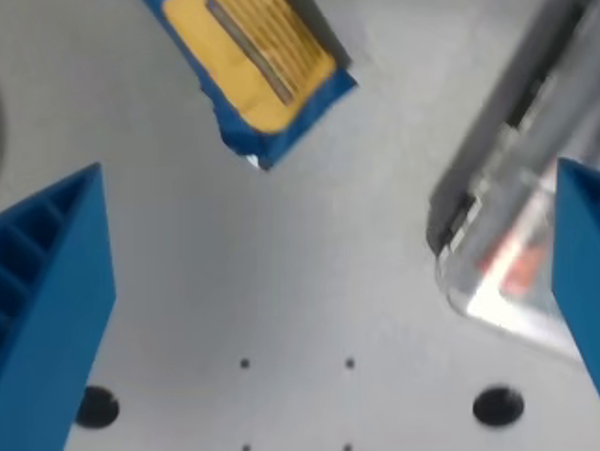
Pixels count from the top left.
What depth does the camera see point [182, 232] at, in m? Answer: 0.364 meters
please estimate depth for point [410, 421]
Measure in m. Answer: 0.397 meters
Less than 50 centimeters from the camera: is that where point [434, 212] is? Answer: yes
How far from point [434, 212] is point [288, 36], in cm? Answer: 8.4 centimeters
